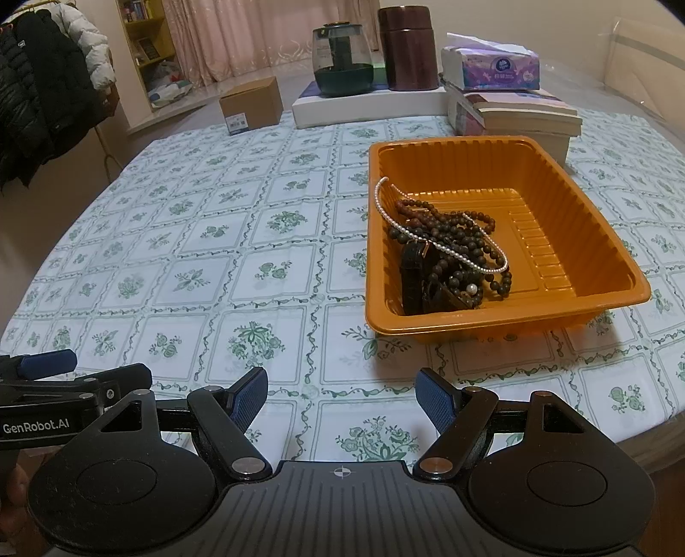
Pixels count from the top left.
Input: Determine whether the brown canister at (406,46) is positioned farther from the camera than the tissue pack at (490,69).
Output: Yes
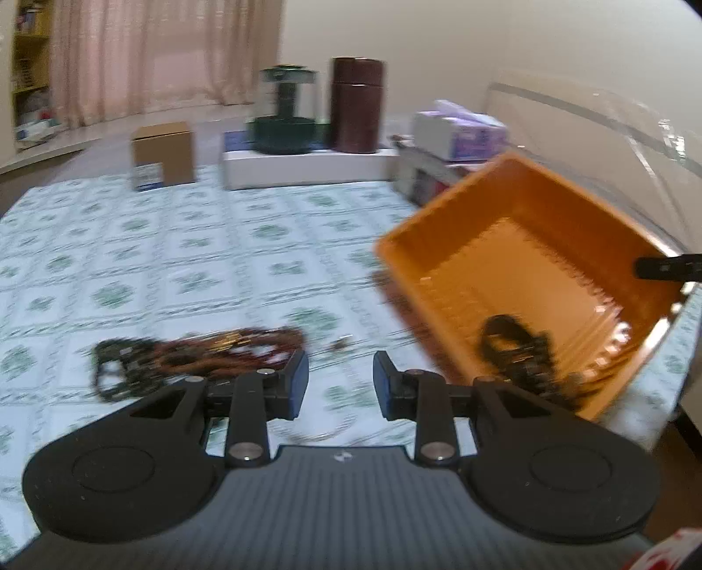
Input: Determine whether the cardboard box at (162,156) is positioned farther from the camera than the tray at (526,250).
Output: Yes
